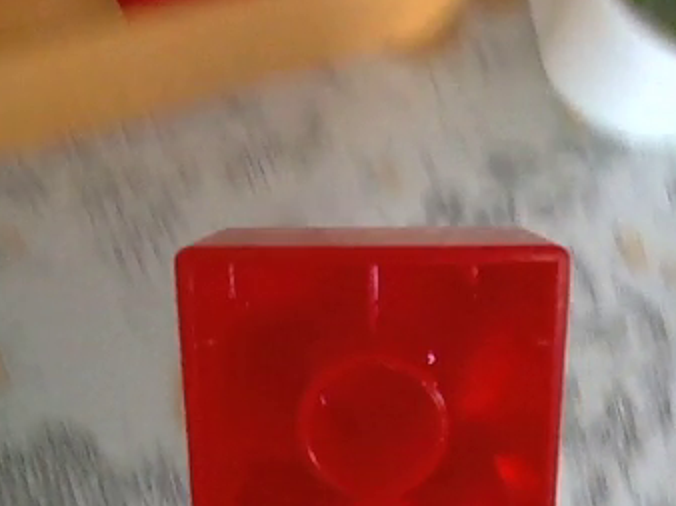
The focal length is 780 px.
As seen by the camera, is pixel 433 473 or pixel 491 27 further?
pixel 491 27

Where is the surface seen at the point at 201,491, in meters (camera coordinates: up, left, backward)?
(-0.022, 0.012, -0.070)

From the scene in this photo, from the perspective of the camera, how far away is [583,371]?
0.275m

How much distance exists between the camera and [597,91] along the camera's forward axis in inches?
11.70

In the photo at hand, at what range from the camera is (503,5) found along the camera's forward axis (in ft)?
1.113

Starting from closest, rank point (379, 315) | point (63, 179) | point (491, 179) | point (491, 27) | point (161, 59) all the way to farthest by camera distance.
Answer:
point (379, 315) < point (161, 59) < point (63, 179) < point (491, 179) < point (491, 27)

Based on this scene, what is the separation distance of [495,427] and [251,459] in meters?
0.022

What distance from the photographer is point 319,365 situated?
0.069 m

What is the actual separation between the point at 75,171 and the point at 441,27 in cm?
15.7

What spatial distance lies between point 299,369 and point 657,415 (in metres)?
0.241

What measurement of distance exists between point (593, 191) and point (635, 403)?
0.281 ft

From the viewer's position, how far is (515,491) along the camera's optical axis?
7.0cm

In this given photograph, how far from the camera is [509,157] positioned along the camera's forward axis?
0.307 m

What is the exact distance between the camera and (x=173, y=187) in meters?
0.277

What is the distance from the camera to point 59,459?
233 millimetres

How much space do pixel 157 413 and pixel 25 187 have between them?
0.295 feet

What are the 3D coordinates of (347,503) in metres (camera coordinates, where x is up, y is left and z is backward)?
(-0.023, -0.001, -0.069)

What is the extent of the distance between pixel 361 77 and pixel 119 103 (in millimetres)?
97

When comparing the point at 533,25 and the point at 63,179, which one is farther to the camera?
the point at 533,25

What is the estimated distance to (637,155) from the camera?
320 millimetres

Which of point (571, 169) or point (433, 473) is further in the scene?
point (571, 169)

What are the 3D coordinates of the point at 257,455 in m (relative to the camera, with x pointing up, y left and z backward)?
(-0.018, 0.007, -0.069)

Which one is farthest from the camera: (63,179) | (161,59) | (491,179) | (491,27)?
(491,27)
